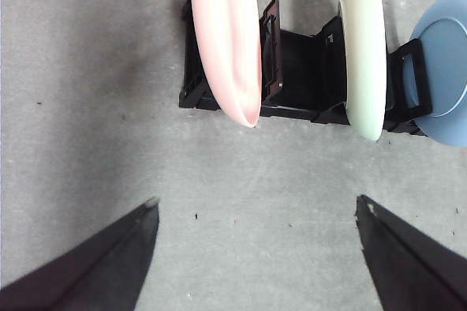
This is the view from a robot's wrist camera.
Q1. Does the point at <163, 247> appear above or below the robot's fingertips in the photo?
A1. The point at <163, 247> appears below the robot's fingertips in the photo.

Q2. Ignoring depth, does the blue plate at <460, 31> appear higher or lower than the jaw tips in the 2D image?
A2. In the 2D image, the blue plate at <460, 31> appears higher than the jaw tips.

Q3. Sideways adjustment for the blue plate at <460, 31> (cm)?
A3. For the blue plate at <460, 31>: 23.4 cm right.

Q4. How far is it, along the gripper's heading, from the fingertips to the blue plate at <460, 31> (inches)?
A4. Roughly 12.8 in.

